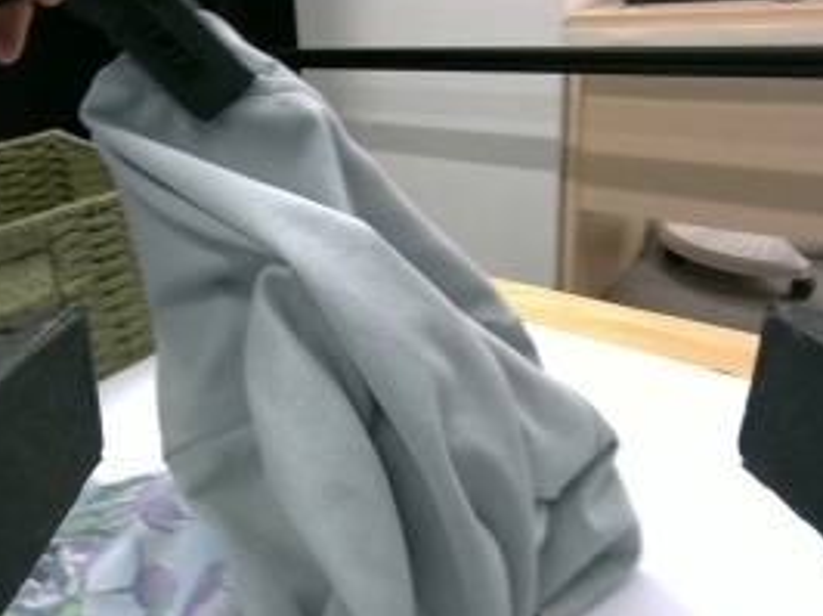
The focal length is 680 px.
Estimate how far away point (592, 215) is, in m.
1.569
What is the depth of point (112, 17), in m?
0.186
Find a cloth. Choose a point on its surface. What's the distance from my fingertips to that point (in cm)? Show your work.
Where the fingertips would meet: at (411, 320), depth ≈ 11.2 cm
Cloth: at (394, 465), depth ≈ 19.7 cm
Ahead = object depth − fingertip depth = 19.7 − 11.2 = 8.5 cm
Right of the fingertips ≈ 0.2 cm
Down from the fingertips ≈ 4.8 cm
Straight-line distance = √(ahead² + right² + down²) = √(8.5² + 0.2² + 4.8²) = 9.8 cm
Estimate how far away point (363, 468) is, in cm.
18.7
